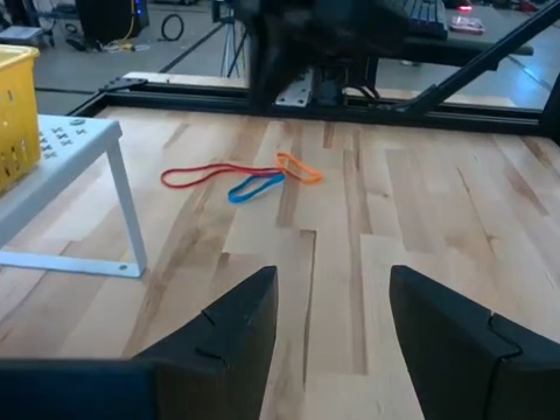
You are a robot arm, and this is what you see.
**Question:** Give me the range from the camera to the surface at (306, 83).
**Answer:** 64.5 cm.

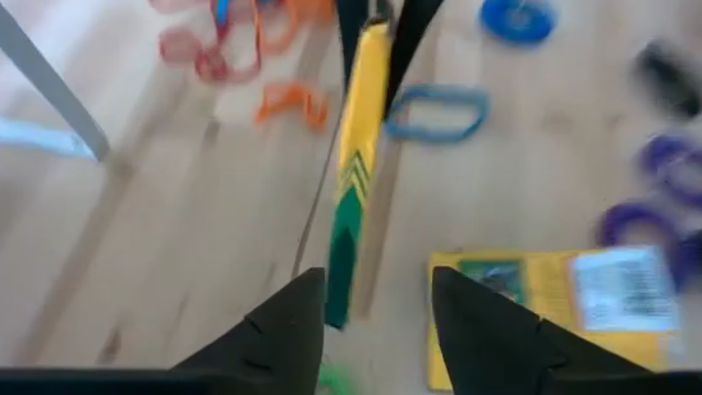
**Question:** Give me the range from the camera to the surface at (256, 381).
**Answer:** 4.9 cm.

